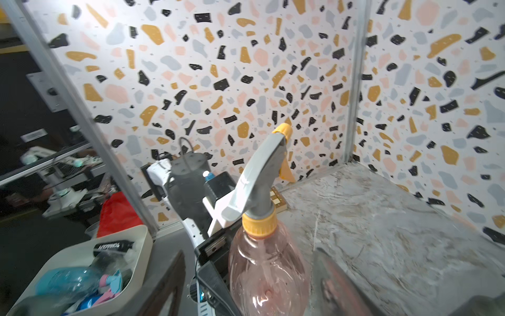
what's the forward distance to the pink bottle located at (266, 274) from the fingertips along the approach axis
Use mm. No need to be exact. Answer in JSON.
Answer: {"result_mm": 29}
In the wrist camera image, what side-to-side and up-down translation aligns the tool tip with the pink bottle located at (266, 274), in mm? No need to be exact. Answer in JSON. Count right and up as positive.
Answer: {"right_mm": 14, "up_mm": -60}
